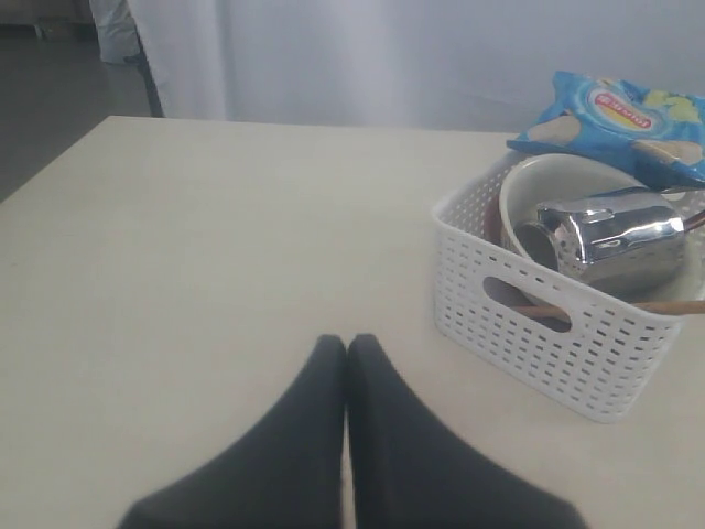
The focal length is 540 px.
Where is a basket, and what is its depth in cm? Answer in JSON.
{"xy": [593, 364], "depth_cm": 29.7}
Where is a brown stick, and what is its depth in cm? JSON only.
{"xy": [659, 308], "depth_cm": 27.6}
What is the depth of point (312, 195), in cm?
58.1
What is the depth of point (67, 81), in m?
2.589
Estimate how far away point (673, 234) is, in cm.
32.7
